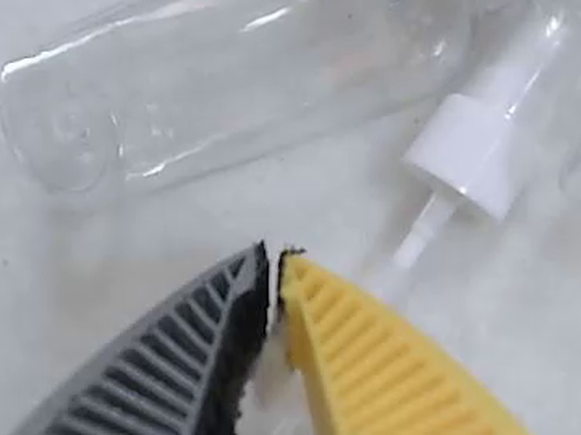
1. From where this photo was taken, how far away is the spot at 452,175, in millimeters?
128 millimeters
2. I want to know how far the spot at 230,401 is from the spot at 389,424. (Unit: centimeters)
2.4 centimeters
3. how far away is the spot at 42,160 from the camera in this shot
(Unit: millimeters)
187 millimeters
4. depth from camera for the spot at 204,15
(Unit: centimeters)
17.4 centimeters
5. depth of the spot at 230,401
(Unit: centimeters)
10.6 centimeters
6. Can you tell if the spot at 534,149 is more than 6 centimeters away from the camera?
Yep
